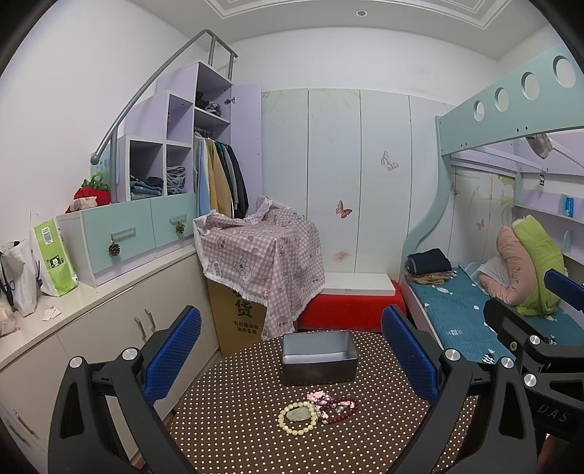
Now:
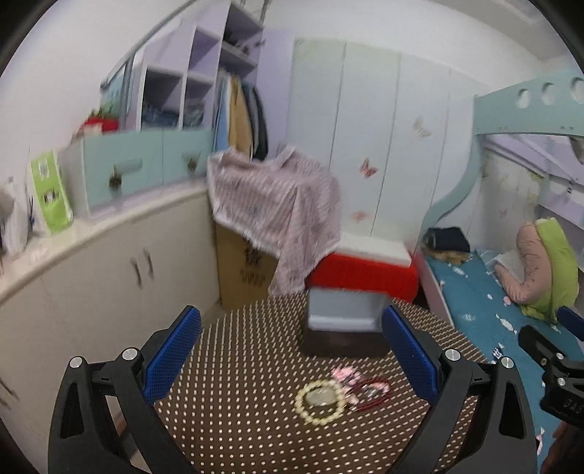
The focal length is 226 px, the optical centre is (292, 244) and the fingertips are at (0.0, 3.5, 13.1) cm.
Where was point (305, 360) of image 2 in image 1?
[285, 389]
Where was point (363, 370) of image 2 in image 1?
[332, 393]
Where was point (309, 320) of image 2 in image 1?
[285, 358]
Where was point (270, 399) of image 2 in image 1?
[259, 419]
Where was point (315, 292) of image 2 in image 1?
[288, 337]
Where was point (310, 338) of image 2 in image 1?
[288, 371]
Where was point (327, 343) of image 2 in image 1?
[302, 374]
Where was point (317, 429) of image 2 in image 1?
[296, 438]
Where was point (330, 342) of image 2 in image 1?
[305, 373]
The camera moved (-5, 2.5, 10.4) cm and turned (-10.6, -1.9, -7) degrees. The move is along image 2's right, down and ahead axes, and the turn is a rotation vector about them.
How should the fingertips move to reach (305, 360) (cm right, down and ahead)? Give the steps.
Match in image 1: (285, 389)
Lens distortion: too large to triangulate
Depth ≈ 31.5 cm
Right of the camera ≈ 2.0 cm
Down from the camera ≈ 17.9 cm
Offset = (right, down, depth) - fingertips = (2.0, 17.9, 31.5) - (0.0, 3.5, 13.1) = (2.0, 14.4, 18.4) cm
If I closed now, would that point be between the fingertips? no
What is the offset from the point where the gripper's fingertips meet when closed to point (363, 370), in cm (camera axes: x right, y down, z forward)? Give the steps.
Match in image 1: (332, 393)
Lens distortion: too large to triangulate
Depth ≈ 29.8 cm
Right of the camera ≈ 10.9 cm
Down from the camera ≈ 19.5 cm
Offset = (right, down, depth) - fingertips = (10.9, 19.5, 29.8) - (0.0, 3.5, 13.1) = (10.9, 16.0, 16.7) cm
If I closed now, would that point be between the fingertips? no
